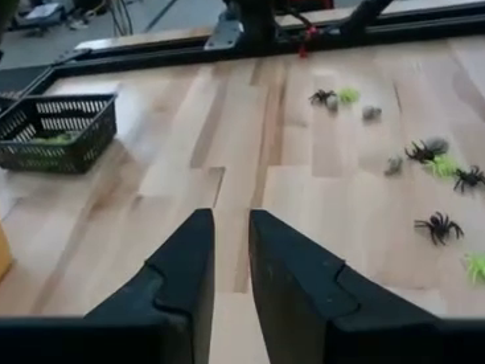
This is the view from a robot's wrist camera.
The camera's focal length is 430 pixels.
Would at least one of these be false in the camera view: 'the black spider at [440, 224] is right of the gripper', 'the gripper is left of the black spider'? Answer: no
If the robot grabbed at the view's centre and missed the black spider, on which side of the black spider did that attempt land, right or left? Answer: left
